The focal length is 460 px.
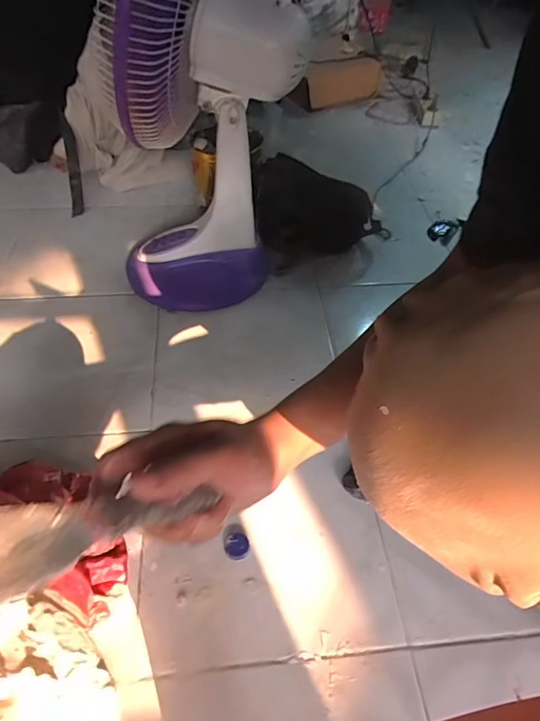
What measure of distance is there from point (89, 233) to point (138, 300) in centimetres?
26.5

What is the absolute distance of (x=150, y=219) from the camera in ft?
3.428

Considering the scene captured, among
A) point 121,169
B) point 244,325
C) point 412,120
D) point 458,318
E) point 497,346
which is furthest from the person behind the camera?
point 412,120

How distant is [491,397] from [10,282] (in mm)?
913

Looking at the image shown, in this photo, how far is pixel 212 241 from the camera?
0.838 meters

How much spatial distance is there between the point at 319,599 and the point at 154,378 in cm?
40.0

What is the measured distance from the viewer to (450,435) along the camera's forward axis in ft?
0.605

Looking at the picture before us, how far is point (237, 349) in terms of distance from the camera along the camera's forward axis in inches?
30.98

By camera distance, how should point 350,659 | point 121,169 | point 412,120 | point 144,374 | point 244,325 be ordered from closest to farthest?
point 350,659 → point 144,374 → point 244,325 → point 121,169 → point 412,120

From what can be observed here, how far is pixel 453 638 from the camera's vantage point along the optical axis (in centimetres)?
51.6

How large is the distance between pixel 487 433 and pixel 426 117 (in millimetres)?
1510

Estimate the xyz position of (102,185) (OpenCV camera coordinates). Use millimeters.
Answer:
(-377, -396, 1035)

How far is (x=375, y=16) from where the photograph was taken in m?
1.566

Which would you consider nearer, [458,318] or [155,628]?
[458,318]

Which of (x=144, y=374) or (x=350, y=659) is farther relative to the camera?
(x=144, y=374)

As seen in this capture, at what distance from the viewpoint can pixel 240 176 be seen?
0.765m

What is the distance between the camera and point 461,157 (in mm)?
1269

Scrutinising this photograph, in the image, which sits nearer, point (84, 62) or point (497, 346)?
point (497, 346)

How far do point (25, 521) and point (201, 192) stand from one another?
0.840 m

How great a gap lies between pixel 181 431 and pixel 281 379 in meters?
0.418

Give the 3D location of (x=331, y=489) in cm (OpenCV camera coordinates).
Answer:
(8.2, 17.3, 61.6)

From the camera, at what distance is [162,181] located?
1.104 m

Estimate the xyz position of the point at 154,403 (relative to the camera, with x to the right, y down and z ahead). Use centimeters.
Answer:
(-17.7, 6.6, 70.2)
